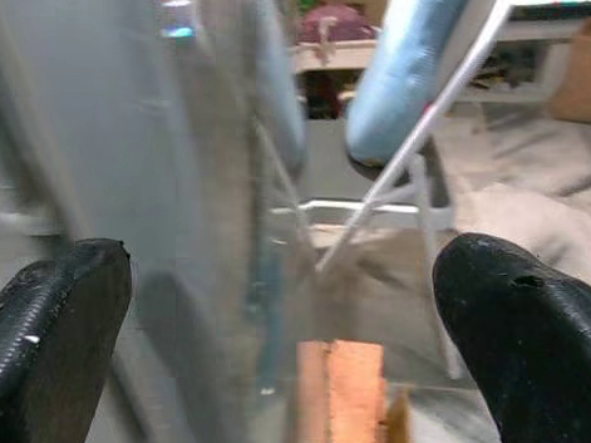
Question: Checking: how far is the surface at (118, 272) from my camera right now?
(A) 16.9 inches
(B) 7.7 inches
(C) 36.9 inches
(D) 3.5 inches
Answer: (D) 3.5 inches

Question: What is the distance between the surface at (118, 272) and the surface at (415, 198), measured point to point?
(A) 51.2 inches
(B) 18.6 inches
(C) 30.9 inches
Answer: (C) 30.9 inches

Question: Measure the surface at (331, 359) to the surface at (5, 6), straight line.
(A) 32.7 inches
(B) 51.6 inches
Answer: (A) 32.7 inches

Question: If I drew a straight line from the surface at (325, 264) to the surface at (37, 175), how long would it be?
(A) 32.3 inches
(B) 16.1 inches
Answer: (A) 32.3 inches

Question: What's the depth to the surface at (331, 359)?
(A) 56.1 inches
(B) 34.1 inches
(C) 20.7 inches
Answer: (B) 34.1 inches

Question: For this image, determine the depth of the surface at (37, 175).
(A) 4.1 inches
(B) 7.8 inches
(C) 2.2 inches
Answer: (A) 4.1 inches

Question: i need the depth for the surface at (5, 6)
(A) 1.7 inches
(B) 3.6 inches
(C) 7.9 inches
Answer: (B) 3.6 inches

Question: the camera and the surface at (325, 264) more than 10 inches apart?
(A) Yes
(B) No
Answer: (A) Yes

